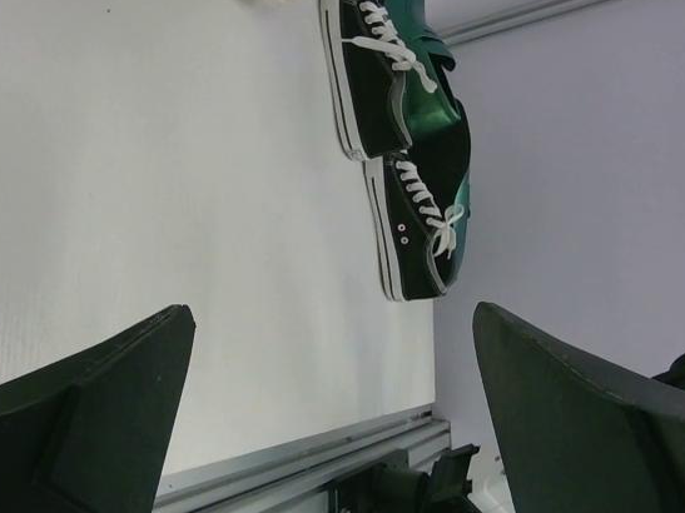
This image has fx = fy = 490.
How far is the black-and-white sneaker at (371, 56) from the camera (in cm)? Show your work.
Actual span ≈ 9.8 cm
Edges: (328, 63), (410, 50)
Span in pixels = sqrt((410 - 328)^2 + (63 - 50)^2) = 83 px
Distance from the camera = focal length * actual span / span in pixels = 490 * 9.8 / 83 = 57.9 cm
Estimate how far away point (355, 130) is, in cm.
58.5
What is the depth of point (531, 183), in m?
0.847
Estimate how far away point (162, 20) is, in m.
0.368
